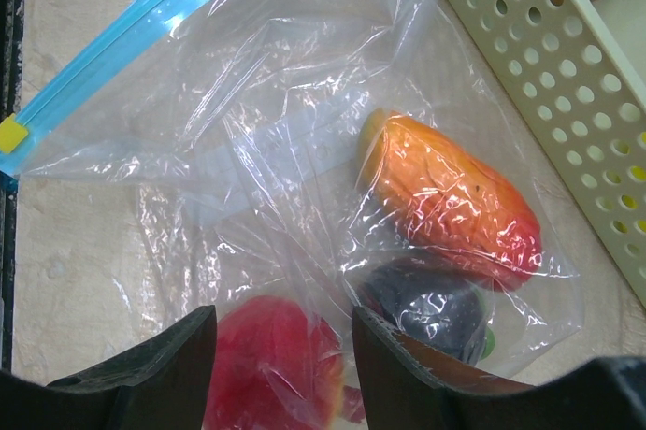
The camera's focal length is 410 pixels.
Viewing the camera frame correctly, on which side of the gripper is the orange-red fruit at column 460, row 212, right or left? Right
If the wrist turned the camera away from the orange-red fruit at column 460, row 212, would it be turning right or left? Left
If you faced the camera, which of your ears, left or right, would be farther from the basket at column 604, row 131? Right
